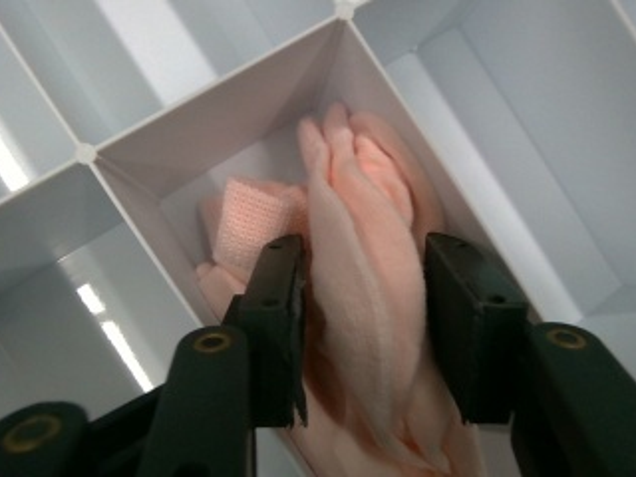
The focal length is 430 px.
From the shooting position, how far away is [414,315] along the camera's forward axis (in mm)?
75

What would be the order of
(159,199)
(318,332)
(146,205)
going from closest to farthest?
1. (318,332)
2. (146,205)
3. (159,199)

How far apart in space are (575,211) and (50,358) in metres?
0.171

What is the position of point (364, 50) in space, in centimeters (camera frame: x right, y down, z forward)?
(1.0, -3.9, 9.0)

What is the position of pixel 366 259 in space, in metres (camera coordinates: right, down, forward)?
(0.008, 0.004, 0.075)

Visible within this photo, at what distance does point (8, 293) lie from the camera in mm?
124

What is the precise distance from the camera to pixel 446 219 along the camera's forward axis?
0.095 m

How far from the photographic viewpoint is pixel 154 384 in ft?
0.414

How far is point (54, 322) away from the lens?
125mm

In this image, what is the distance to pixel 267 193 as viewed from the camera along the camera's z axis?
89 millimetres

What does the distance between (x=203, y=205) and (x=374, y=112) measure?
0.186 ft

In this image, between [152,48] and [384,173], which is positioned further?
[152,48]

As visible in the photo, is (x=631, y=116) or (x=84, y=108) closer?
(x=631, y=116)

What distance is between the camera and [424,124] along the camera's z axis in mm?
141

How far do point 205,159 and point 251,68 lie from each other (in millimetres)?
41

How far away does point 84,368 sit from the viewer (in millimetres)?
125

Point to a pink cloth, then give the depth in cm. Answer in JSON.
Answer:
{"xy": [360, 227], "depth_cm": 7.9}

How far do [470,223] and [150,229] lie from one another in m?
0.067
